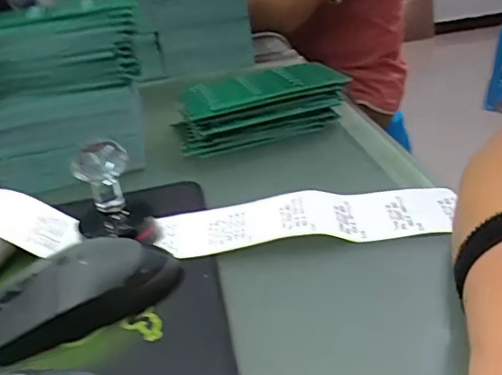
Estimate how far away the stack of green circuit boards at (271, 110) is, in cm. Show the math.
Edge pixels: (171, 125), (349, 81)
Actual size ≈ 18.6 cm
Size in the image = sqrt((349 - 171)^2 + (125 - 81)^2) = 183 px
Focal length ≈ 520 px
Distance from the camera = focal length * actual size / size in the image = 520 * 18.6 / 183 = 52.9 cm
